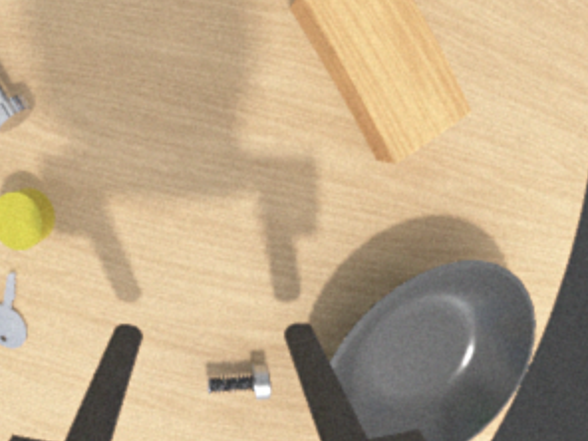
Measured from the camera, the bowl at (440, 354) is 0.222 m away.
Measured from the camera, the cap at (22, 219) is 0.152 m away.
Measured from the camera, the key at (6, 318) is 0.172 m away.
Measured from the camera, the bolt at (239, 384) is 0.192 m away.
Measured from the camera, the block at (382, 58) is 0.160 m away.
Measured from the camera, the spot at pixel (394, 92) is 0.164 m away.
